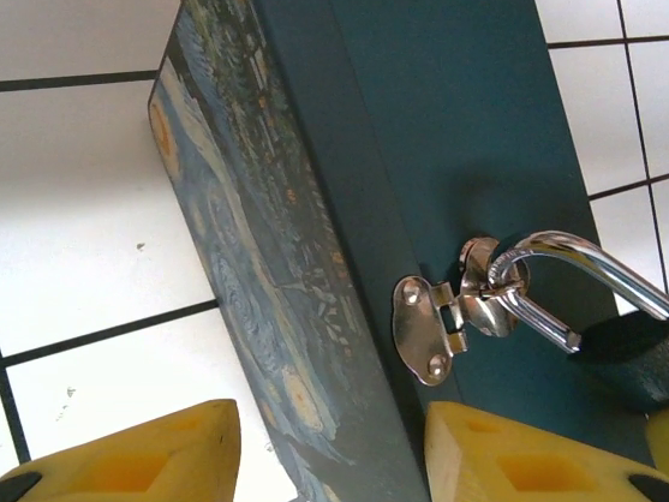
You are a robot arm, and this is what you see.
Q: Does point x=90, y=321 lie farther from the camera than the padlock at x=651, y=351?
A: yep
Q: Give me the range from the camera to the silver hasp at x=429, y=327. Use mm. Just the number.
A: 93
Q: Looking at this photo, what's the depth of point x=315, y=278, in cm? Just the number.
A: 10.2
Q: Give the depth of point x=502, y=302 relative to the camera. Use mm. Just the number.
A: 100
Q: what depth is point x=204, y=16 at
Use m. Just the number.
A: 0.104
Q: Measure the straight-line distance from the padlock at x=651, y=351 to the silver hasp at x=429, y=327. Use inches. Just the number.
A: 1.6
